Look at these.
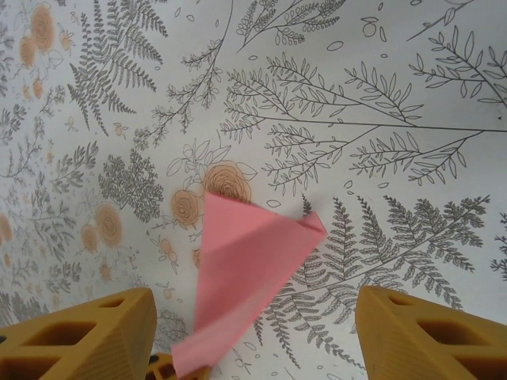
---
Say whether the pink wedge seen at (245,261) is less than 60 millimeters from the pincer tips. nope
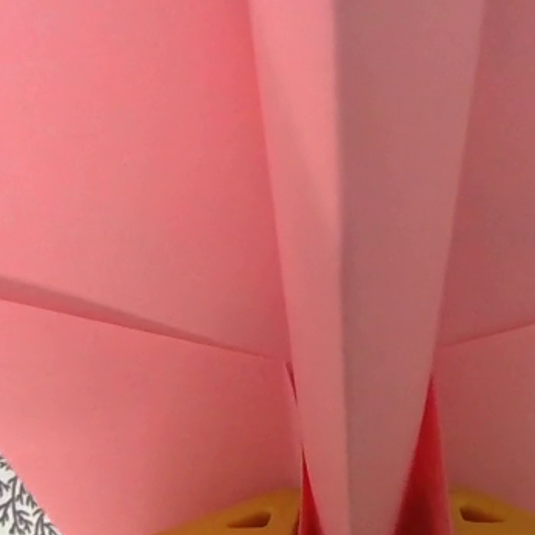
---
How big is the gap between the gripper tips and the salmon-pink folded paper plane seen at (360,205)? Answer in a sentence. I'd put it at 53 millimeters.
